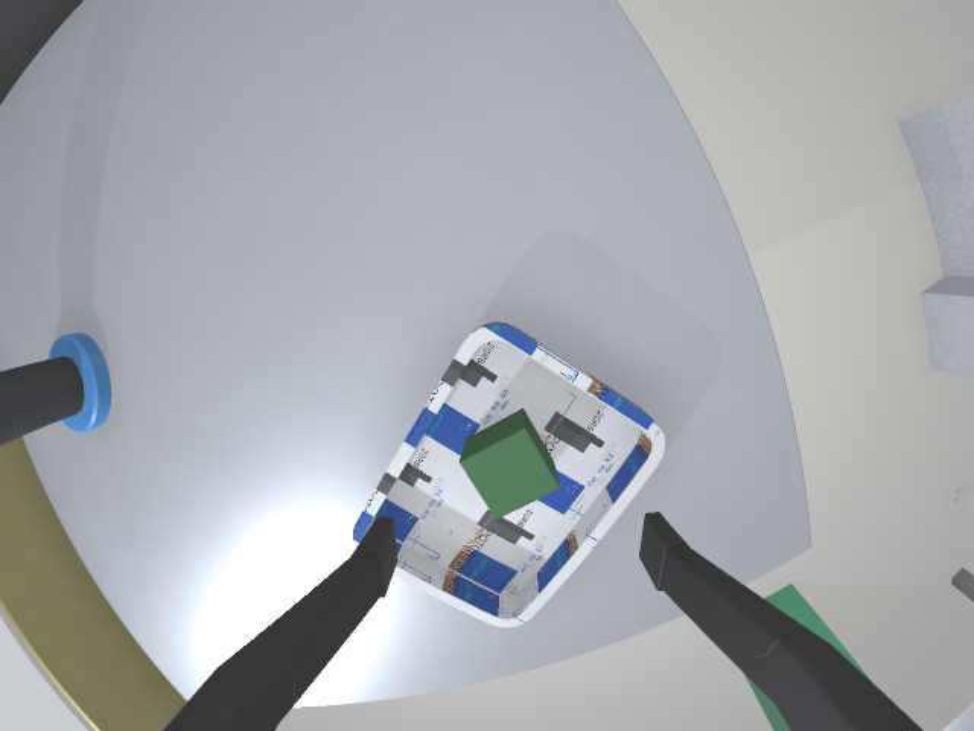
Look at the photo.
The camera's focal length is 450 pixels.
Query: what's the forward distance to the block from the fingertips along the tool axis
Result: Approx. 0.075 m.
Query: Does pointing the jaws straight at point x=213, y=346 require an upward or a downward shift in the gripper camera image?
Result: Up.
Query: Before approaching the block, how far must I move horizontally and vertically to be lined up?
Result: Left by 0.002 m, up by 0.003 m.
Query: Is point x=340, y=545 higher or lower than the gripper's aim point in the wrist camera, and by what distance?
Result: Down by 0.085 m.
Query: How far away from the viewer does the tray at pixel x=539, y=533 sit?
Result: Approx. 0.286 m.
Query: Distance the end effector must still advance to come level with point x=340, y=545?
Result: Approx. 0.125 m.
